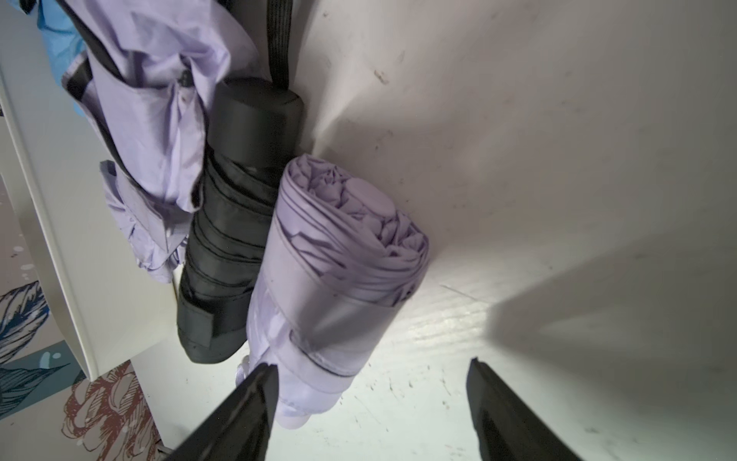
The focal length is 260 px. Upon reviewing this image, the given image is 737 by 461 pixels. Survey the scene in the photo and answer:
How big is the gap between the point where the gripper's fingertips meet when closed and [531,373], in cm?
6.2

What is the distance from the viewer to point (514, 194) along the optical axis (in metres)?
0.089

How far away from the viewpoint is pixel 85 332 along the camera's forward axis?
22.6cm

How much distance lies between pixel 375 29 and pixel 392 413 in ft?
0.573

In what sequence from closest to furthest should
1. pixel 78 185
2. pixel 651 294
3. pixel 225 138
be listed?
pixel 651 294, pixel 225 138, pixel 78 185

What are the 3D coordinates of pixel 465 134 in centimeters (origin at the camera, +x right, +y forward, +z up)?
(3.4, 9.2, 3.1)

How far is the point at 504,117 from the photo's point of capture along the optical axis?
85mm

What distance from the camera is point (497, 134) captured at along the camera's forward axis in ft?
0.285

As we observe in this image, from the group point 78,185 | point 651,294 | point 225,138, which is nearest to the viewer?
point 651,294

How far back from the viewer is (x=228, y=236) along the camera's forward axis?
114mm

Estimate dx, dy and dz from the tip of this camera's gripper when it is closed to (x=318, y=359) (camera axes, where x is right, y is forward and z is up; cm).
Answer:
(-2.0, 0.4, 0.3)

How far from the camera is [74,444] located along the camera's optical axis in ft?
1.636

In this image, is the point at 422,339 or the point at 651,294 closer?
the point at 651,294

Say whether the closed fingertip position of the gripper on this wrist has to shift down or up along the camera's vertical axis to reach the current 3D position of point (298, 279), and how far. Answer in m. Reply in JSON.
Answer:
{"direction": "up", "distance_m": 0.033}

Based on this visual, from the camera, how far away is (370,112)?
110 millimetres

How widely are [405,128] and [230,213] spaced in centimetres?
8.0

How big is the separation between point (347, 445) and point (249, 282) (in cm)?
12.7

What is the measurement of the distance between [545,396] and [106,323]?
1.119ft

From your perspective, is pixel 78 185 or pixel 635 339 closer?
pixel 635 339

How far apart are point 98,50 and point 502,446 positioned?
0.180 meters

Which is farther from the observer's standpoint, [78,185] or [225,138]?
[78,185]

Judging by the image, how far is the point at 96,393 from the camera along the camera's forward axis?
21.21 inches

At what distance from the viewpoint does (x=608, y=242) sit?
0.078 metres

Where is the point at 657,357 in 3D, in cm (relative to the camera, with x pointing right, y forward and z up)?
(8.7, 7.8, -3.7)

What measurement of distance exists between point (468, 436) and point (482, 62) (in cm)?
14.6

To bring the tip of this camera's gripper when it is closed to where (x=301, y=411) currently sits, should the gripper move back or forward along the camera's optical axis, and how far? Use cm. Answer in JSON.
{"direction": "forward", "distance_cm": 2.1}

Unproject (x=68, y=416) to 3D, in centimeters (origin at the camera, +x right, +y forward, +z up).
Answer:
(-59.0, 50.5, -34.4)
